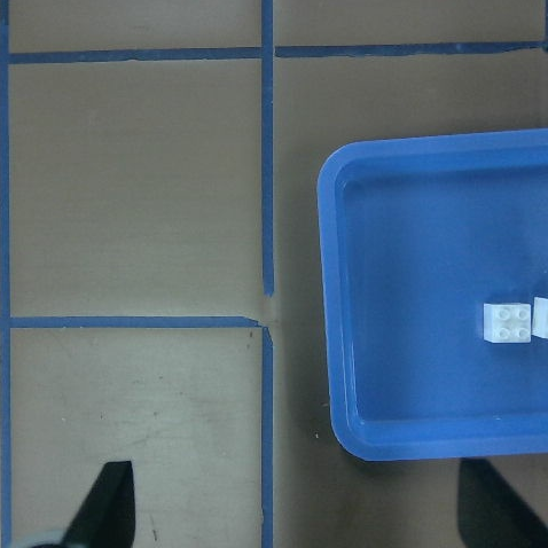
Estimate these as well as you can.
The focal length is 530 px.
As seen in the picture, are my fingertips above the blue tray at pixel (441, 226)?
No
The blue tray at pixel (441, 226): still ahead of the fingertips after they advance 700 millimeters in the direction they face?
No
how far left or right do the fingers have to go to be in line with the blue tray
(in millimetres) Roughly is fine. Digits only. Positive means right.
149
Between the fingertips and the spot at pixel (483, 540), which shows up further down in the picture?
The spot at pixel (483, 540)
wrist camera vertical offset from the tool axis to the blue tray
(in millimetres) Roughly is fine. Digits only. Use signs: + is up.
67
